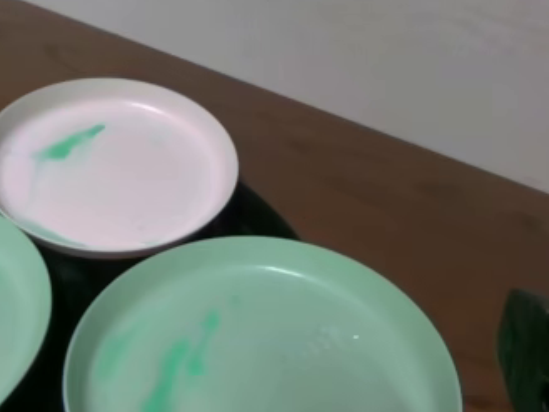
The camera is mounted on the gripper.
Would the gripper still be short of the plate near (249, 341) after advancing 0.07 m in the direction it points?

yes

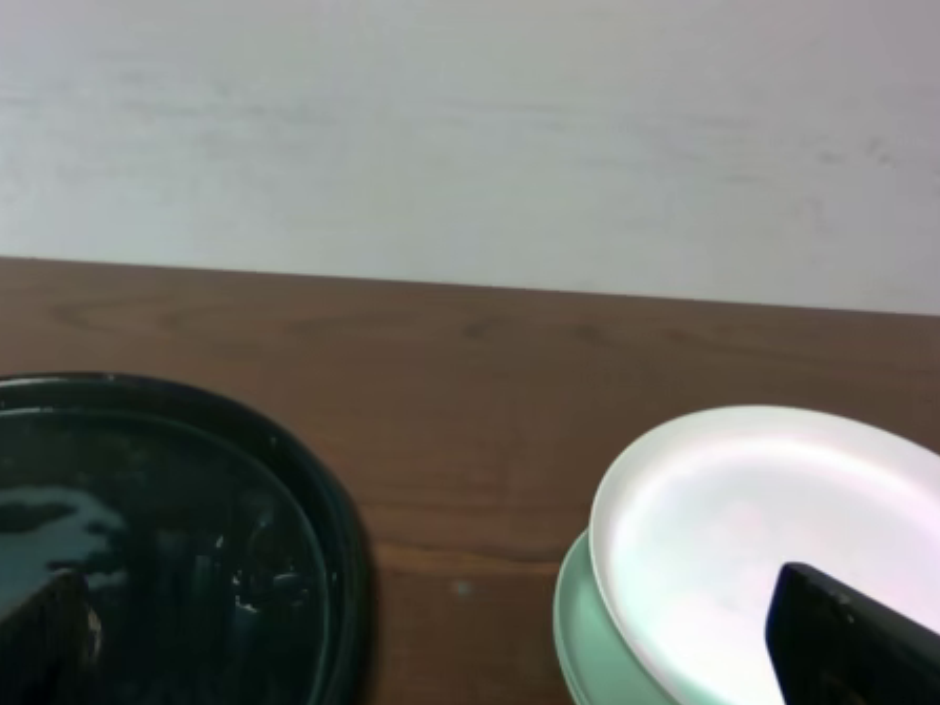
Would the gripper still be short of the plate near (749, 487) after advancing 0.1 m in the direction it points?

yes

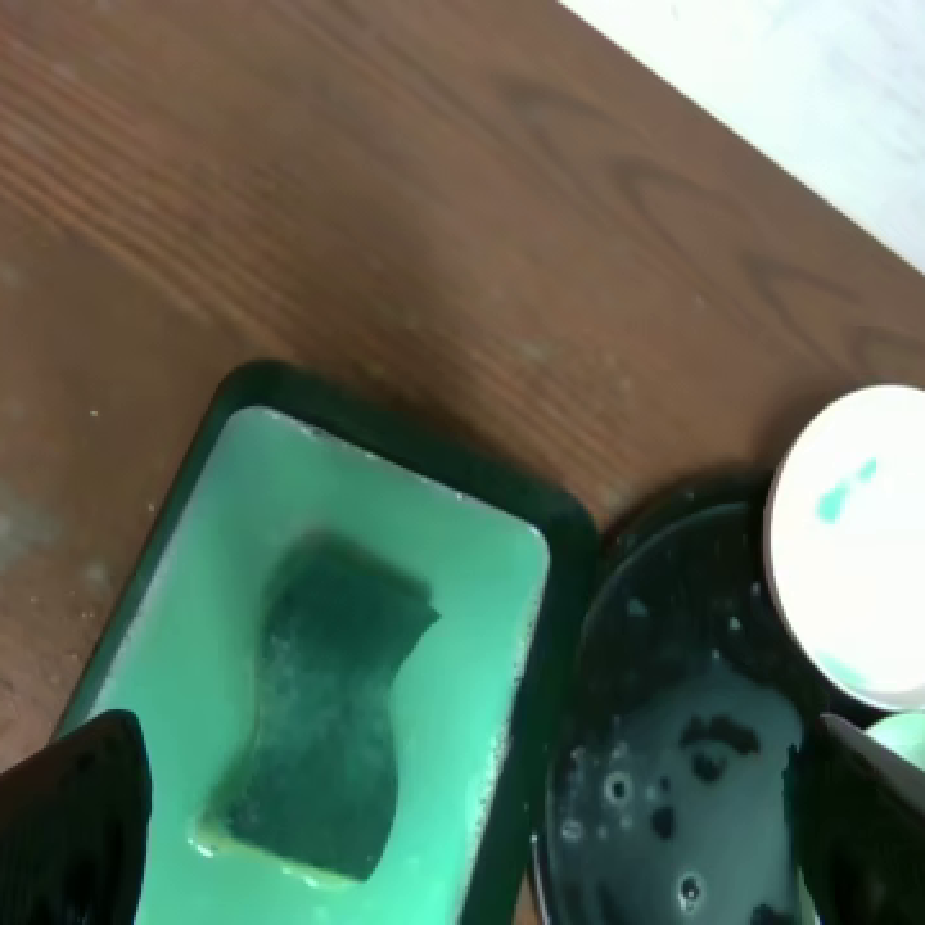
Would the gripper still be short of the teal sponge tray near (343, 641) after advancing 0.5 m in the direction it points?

no

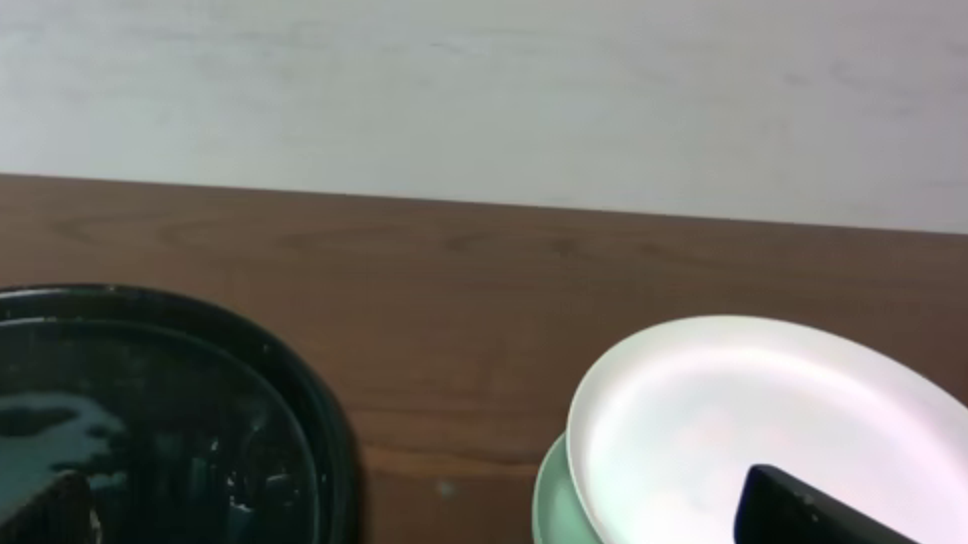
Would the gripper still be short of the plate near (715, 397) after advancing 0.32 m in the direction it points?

no

